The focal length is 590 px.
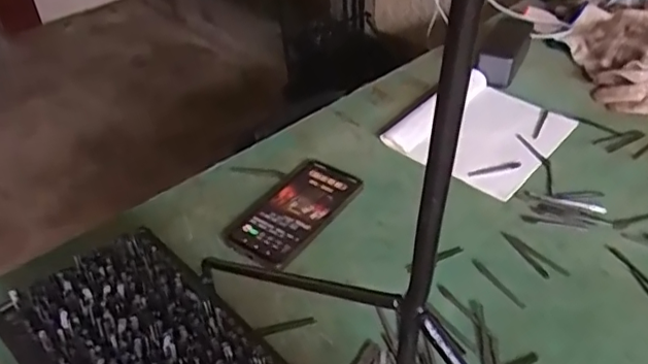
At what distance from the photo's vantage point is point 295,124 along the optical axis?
2.586 ft

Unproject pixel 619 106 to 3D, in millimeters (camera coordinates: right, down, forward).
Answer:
(402, -102, 807)

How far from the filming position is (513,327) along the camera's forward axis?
0.536 meters

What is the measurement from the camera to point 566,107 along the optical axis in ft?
2.638

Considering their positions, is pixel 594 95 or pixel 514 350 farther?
pixel 594 95

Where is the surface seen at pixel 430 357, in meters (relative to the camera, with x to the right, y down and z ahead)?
(0.091, 0.151, 0.511)

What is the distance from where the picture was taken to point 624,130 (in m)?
0.766

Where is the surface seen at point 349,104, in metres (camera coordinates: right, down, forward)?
(0.036, -0.108, 0.827)

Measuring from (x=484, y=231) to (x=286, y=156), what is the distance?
25.6 centimetres

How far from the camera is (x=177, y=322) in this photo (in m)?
0.445

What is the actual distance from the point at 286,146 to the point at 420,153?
16.8 cm

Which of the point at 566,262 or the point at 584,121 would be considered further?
the point at 584,121

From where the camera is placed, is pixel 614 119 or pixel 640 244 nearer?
pixel 640 244

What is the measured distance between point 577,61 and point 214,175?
0.576m

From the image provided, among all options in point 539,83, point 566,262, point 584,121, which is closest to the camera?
point 566,262

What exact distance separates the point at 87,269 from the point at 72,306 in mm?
33

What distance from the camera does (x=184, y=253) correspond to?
63.8 centimetres

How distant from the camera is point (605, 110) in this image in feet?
2.639

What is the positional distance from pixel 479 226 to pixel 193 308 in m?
0.323

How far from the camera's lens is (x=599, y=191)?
676 mm

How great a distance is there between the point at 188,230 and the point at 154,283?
16.3cm

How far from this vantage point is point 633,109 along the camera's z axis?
0.802m

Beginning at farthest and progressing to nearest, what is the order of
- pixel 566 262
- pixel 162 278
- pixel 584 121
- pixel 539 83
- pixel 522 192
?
pixel 539 83 → pixel 584 121 → pixel 522 192 → pixel 566 262 → pixel 162 278
